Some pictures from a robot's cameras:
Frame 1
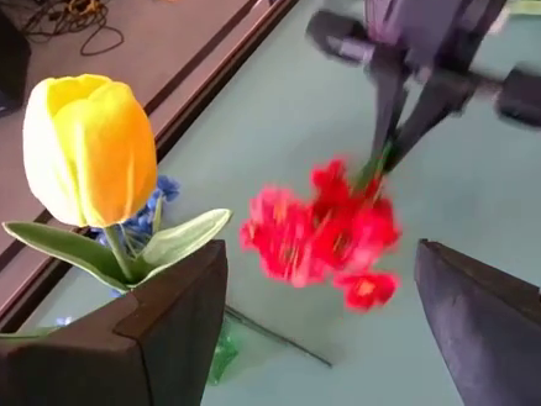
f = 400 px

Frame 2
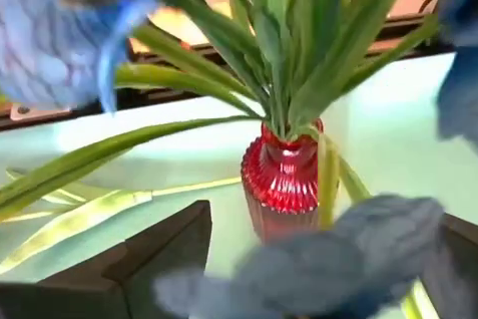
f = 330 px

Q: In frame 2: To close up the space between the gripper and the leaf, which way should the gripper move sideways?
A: left
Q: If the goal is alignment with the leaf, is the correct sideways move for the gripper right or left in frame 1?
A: left
